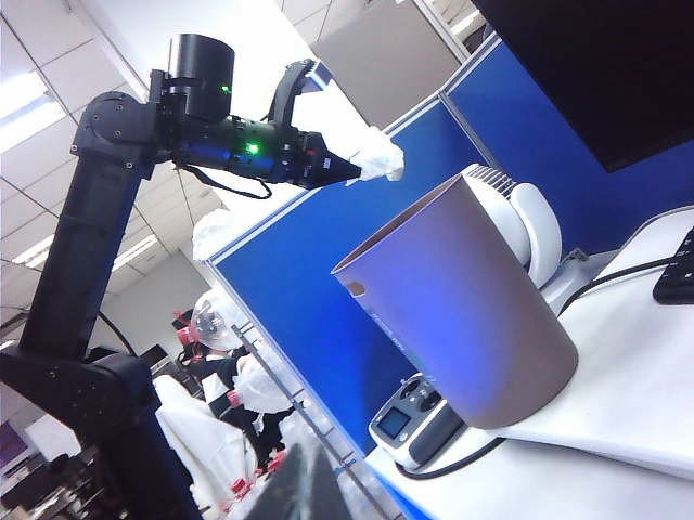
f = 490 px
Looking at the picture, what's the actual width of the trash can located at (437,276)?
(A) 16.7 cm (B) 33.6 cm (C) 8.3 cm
A
